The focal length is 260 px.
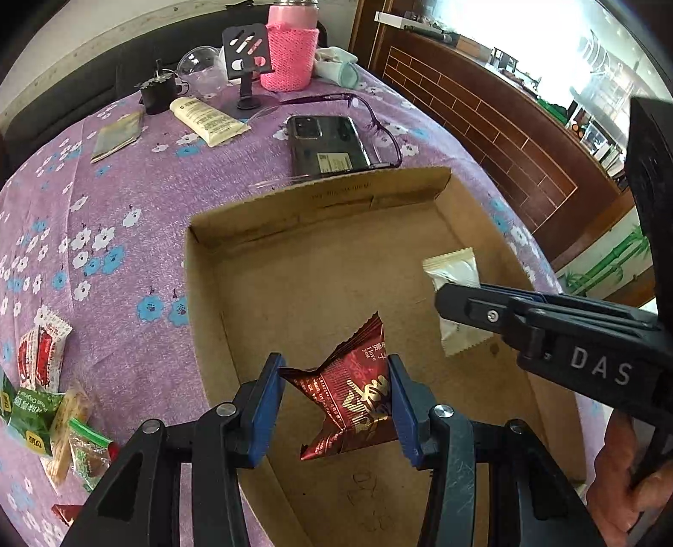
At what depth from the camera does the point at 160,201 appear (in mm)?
196

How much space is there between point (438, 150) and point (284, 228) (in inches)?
7.99

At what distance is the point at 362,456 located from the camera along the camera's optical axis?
123 mm

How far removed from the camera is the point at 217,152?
236 mm

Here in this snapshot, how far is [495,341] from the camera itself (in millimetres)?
168

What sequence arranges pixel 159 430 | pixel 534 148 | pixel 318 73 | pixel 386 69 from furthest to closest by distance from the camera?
pixel 386 69, pixel 534 148, pixel 318 73, pixel 159 430

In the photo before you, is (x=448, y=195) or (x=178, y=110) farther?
(x=178, y=110)

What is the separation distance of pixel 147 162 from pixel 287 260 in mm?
220

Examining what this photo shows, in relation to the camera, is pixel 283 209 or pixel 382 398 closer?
pixel 382 398

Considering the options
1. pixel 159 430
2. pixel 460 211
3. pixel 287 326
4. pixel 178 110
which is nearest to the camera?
pixel 159 430

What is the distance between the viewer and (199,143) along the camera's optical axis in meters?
0.242

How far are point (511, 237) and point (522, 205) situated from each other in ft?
2.176

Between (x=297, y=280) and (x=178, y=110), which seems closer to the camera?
(x=297, y=280)

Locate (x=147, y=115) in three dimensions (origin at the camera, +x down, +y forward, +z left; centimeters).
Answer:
(-25.7, 27.5, 29.4)

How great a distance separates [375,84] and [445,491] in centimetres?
49.6

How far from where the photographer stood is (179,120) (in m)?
0.267

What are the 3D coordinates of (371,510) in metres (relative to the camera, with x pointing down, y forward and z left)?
(0.139, 0.106, -0.021)

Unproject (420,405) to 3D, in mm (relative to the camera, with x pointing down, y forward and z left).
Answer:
(45, 78, -29)

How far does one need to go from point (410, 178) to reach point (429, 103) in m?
0.914

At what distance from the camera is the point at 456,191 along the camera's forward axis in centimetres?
19.8

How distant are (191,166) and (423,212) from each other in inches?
8.99

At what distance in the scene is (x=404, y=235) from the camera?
19.9 centimetres

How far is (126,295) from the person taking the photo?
15.2 cm
